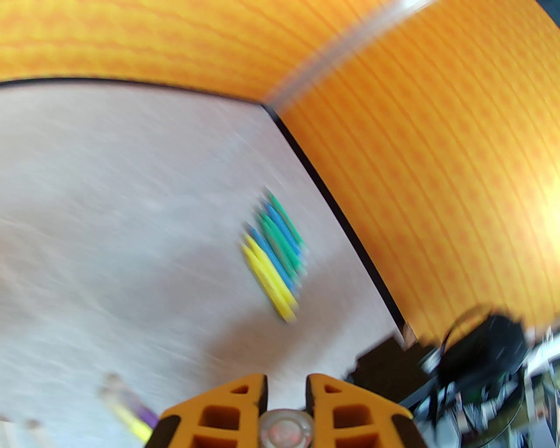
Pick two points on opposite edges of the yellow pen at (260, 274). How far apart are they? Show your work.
Real size: about 13.1 cm
Edges: (241, 245), (291, 321)
Size in pixels = sqrt((291 - 241)^2 + (321 - 245)^2) = 91 px
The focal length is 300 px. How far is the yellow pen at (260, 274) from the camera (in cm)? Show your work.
Distance = focal length * real size / size in pixels = 300 * 13.1 / 91 = 43.2 cm
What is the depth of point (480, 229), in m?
0.592
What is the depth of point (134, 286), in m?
0.270
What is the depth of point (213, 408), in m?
0.066
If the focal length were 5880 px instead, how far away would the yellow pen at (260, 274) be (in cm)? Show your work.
Distance = focal length * real size / size in pixels = 5880 * 13.1 / 91 = 846.5 cm
